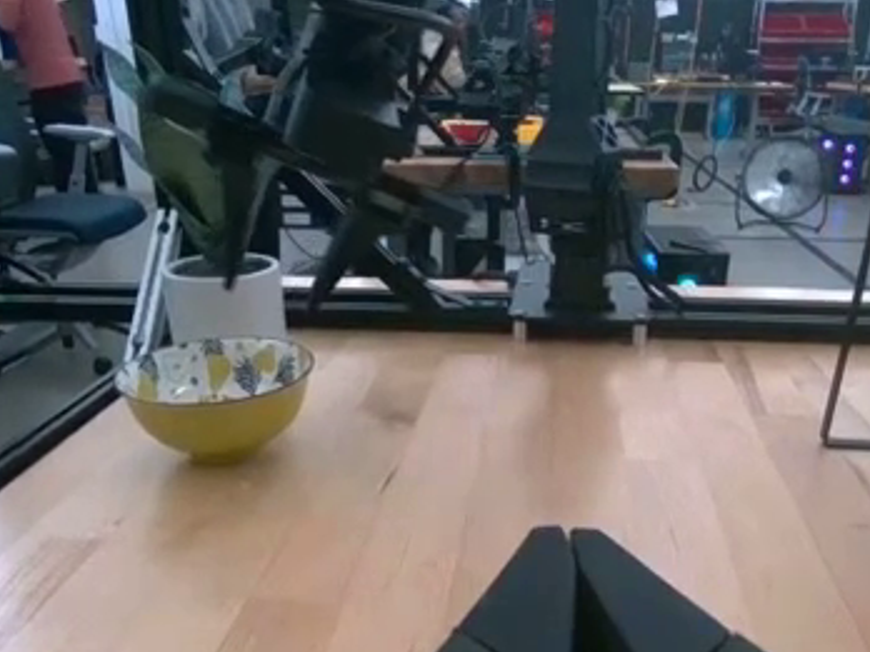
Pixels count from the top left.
Query: I want a half-size crop that excludes the patterned bowl seen at (x=211, y=415). Which half do I discard, left or right?
Result: Left
Query: To push the white pot seen at (x=211, y=311) off the farther of the photo's left and right edges, which side of it do I poke, right or left?
Result: Left
